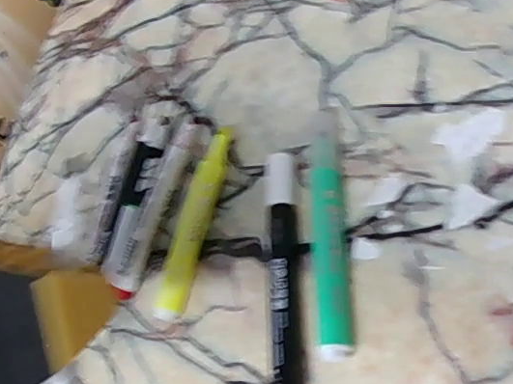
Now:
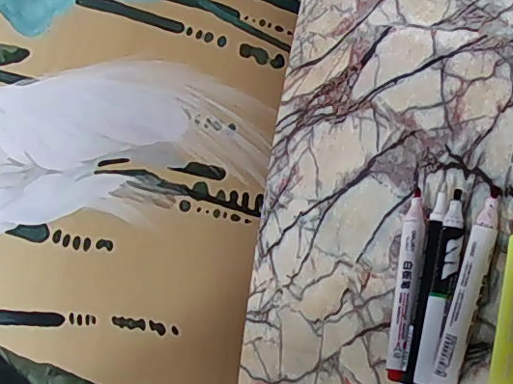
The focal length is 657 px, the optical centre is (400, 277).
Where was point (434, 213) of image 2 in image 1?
[143, 136]
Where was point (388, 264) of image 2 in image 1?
[101, 182]
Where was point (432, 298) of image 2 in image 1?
[126, 208]
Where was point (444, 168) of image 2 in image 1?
[161, 99]
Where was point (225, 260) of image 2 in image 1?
out of view
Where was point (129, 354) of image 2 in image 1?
out of view
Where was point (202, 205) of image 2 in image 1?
out of view
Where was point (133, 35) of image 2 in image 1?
out of view
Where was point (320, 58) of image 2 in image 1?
out of view
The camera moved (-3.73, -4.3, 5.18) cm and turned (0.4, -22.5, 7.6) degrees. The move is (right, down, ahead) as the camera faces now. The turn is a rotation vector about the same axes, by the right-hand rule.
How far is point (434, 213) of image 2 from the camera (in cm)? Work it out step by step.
In image 1: (143, 136)
Lens distortion: too large to triangulate
Depth ~ 42.1 cm
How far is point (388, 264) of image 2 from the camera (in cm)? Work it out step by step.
In image 1: (101, 182)
Lens distortion: too large to triangulate
Depth ~ 47.5 cm
